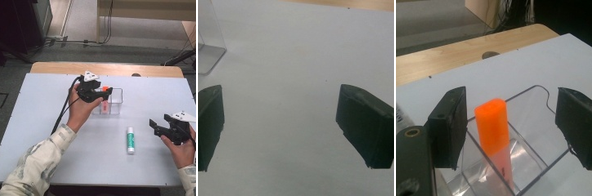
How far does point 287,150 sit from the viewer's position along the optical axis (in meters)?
0.163

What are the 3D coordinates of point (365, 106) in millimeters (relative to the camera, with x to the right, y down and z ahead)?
(30, 4, 82)

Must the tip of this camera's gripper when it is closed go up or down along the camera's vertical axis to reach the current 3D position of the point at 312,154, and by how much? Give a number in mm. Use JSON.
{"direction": "down", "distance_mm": 44}

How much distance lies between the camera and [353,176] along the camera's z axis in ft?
0.504

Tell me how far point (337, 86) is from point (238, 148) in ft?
0.421

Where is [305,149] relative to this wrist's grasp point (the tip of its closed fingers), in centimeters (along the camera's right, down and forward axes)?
(1.7, 4.0, 5.3)

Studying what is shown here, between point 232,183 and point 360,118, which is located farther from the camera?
point 232,183

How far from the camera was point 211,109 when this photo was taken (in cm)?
7.8

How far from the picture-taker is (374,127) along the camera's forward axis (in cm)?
7.9

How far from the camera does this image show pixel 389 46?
259mm

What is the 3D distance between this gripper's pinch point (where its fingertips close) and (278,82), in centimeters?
10.5

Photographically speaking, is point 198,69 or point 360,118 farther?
point 198,69

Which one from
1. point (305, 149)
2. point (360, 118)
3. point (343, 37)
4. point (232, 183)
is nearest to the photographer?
point (360, 118)

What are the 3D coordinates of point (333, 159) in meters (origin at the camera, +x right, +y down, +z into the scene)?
(0.032, 0.054, 0.161)

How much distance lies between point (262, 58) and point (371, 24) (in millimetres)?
180

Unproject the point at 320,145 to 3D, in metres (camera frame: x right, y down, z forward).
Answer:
(0.022, 0.044, 0.168)

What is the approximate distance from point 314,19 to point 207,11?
0.577ft

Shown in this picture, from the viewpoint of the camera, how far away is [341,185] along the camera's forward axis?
148mm

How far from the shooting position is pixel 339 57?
0.802 feet

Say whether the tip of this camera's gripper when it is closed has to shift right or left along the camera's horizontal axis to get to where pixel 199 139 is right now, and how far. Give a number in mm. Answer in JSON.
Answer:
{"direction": "left", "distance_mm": 29}

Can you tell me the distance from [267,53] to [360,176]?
18.2 cm

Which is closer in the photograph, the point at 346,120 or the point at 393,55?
the point at 346,120

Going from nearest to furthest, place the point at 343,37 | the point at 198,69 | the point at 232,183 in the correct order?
the point at 232,183
the point at 198,69
the point at 343,37

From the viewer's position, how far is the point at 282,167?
0.154 meters

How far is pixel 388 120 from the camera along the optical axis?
2.90 inches

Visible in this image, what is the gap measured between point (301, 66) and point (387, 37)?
0.446 ft

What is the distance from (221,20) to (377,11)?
0.874 feet
